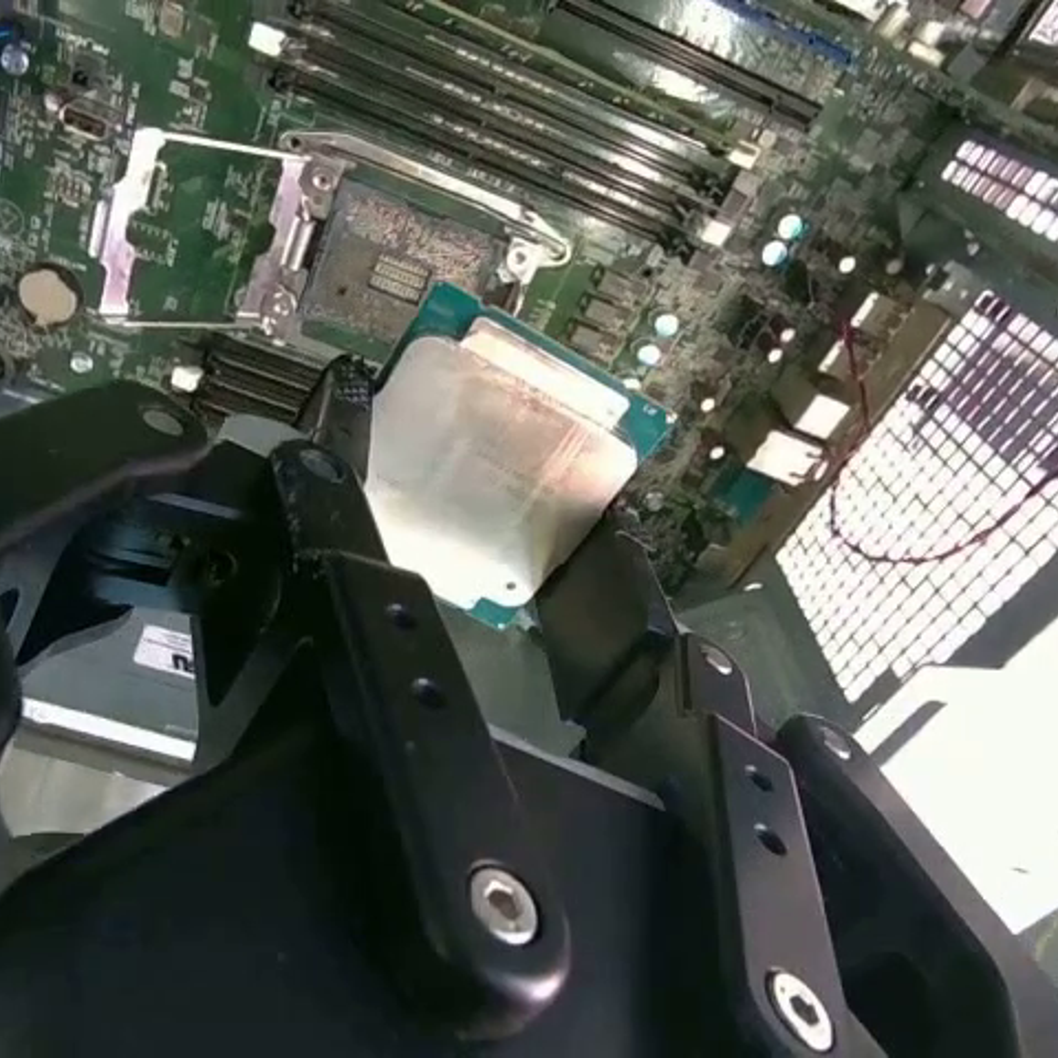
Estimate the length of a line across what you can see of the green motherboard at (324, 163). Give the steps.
True span ≈ 28.3 cm
Endpoints: (4, 64), (829, 320)
Span in the image = √((829 - 4)² + (320 - 64)²) = 864 px
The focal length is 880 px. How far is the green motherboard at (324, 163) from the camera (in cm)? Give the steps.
Depth = focal length × true span / span in the image = 880 × 28.3 / 864 = 28.8 cm
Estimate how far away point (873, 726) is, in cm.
23.8
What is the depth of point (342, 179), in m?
0.280
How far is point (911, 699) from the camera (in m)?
0.231
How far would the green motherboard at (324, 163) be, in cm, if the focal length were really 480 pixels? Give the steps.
Depth = focal length × true span / span in the image = 480 × 28.3 / 864 = 15.7 cm
